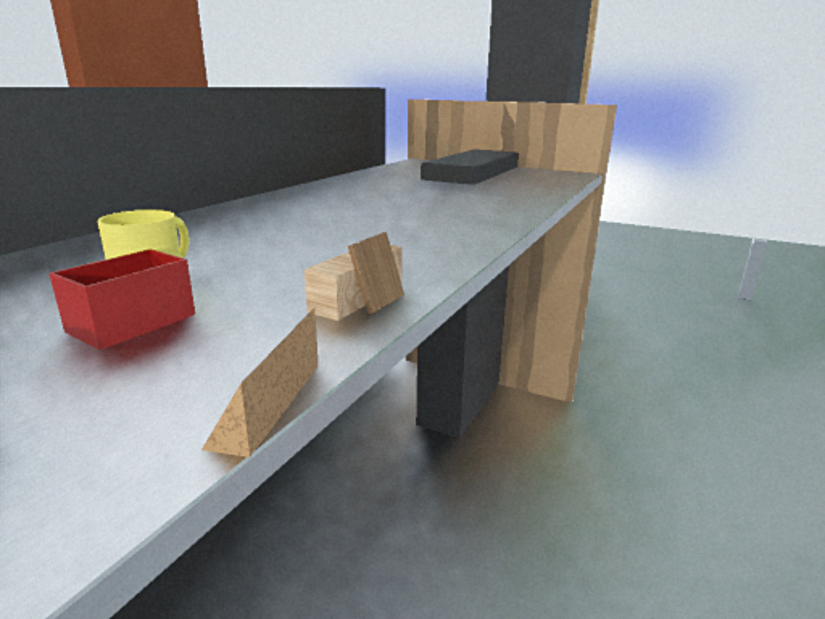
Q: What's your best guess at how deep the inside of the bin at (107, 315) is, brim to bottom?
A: about 0.060 metres
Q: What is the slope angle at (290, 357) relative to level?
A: about 90°
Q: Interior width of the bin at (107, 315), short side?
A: about 0.061 metres
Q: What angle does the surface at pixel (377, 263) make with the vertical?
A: about 19°
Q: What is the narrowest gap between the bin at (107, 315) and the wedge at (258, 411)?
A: about 0.155 metres
